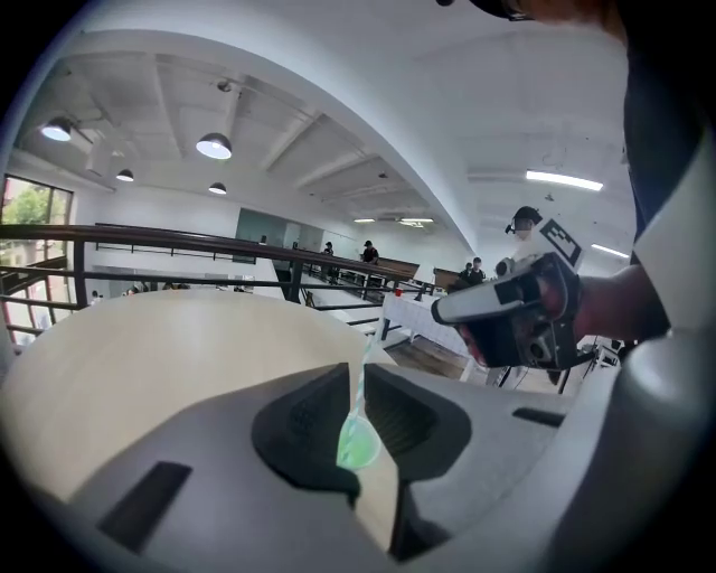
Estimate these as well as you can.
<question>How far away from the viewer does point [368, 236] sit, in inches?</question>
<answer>Somewhere near 300.4 in.</answer>
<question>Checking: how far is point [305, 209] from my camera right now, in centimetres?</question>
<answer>Roughly 661.7 cm.</answer>
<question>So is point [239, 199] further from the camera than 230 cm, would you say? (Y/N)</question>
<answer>Y</answer>
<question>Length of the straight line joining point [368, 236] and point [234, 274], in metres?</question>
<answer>I get 5.864 m.</answer>
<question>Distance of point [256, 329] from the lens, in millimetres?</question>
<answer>The depth is 489 mm.</answer>
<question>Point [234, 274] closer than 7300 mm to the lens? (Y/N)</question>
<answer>Y</answer>
